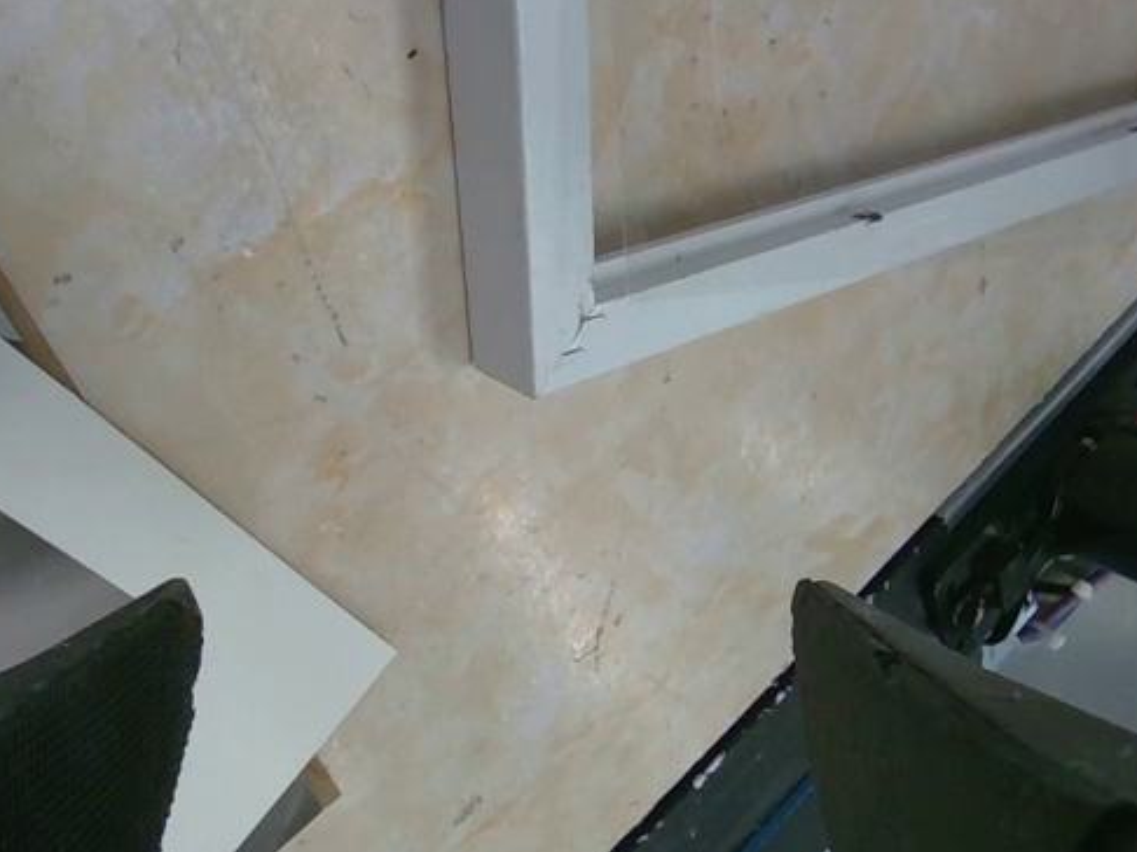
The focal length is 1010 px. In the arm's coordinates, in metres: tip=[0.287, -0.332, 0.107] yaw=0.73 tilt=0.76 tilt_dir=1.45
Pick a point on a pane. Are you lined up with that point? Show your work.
Pane: at (827, 50)
Spot straight below the gripper: (251, 433)
Gap right in the picture ≈ 0.173 m
Gap up in the picture ≈ 0.077 m
Picture right, in the arm's axes = (cos(yaw), sin(yaw)) = (cos(0.73), sin(0.73)) = (0.745, 0.667)
Picture up, in the arm's axes = (-sin(yaw), cos(yaw)) = (-0.667, 0.745)
Move = gap right × picture right + gap up × picture up = 0.173 × (0.745, 0.667) + 0.077 × (-0.667, 0.745) = (0.078, 0.173) m
New position = tip + move = (0.287, -0.332) + (0.078, 0.173) = (0.365, -0.159) m
Length of the move = √(0.078² + 0.173²) = 0.190 m
Lined up (within 0.02 m)? 0.190 ≥ 0.02, so no
